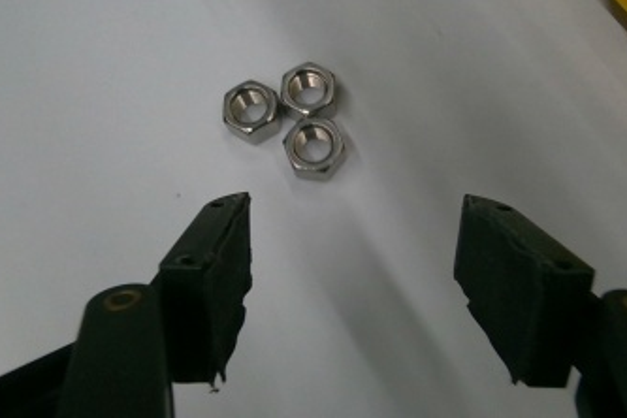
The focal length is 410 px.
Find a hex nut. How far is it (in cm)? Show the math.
Position in the image: (309, 130)
Edge pixels: (315, 119), (315, 179)
Span in the image = 179 - 119 = 60 px
True span ≈ 2.3 cm
Depth = focal length × true span / span in the image = 410 × 2.3 / 60 = 15.7 cm
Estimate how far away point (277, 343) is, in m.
0.144
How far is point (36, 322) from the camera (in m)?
0.154
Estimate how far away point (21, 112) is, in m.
0.178
